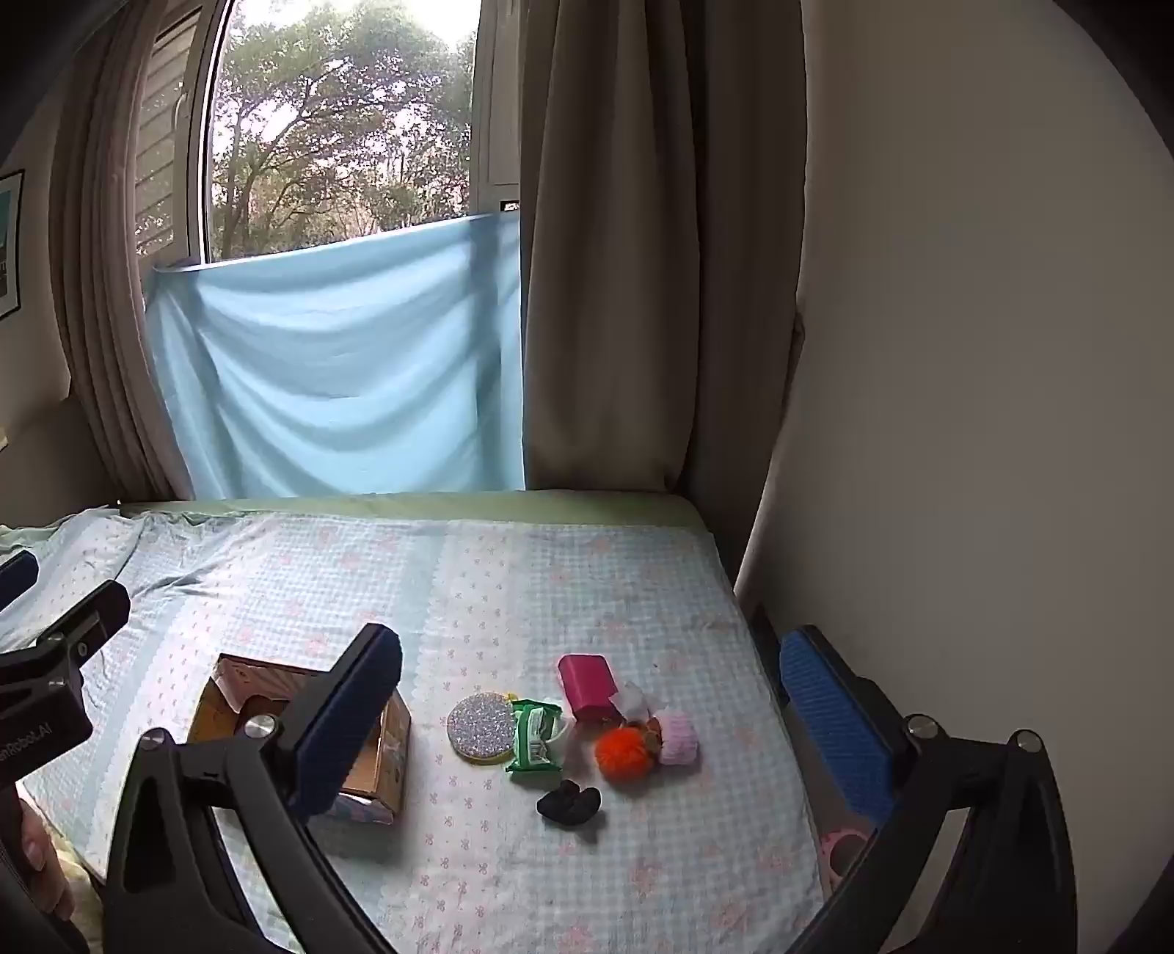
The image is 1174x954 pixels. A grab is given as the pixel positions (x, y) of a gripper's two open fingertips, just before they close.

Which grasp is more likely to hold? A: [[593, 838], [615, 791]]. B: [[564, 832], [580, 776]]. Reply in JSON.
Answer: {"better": "B", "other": "misses"}

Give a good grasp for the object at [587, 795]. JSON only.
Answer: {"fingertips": [[558, 826], [580, 779]]}

